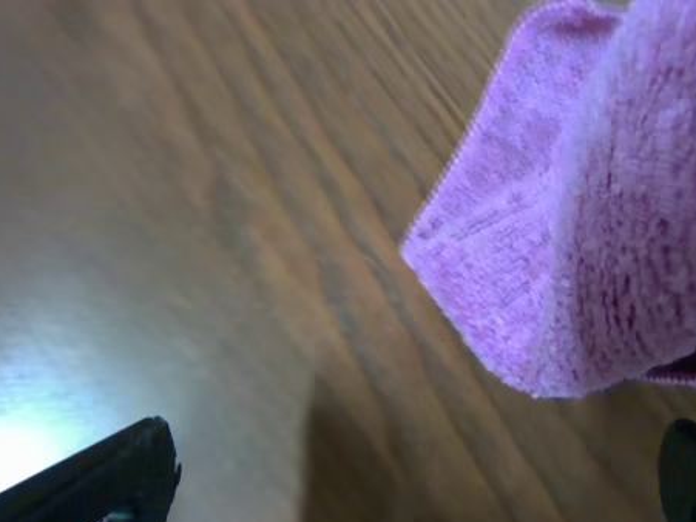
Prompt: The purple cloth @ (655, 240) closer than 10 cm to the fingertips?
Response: Yes.

